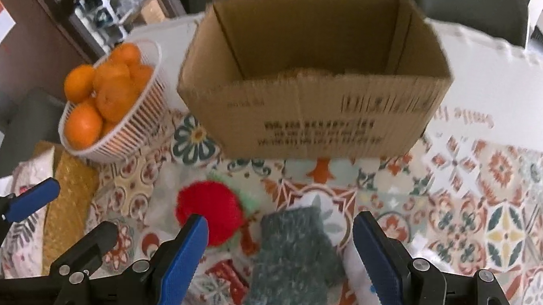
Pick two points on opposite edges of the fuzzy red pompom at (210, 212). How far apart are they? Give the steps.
Physical size ≈ 7.4 cm
Endpoints: (183, 187), (234, 234)
Size in the image = √((234 - 183)² + (234 - 187)²) = 69 px
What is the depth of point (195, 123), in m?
0.364
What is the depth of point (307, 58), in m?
0.328
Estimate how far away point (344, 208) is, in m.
0.272
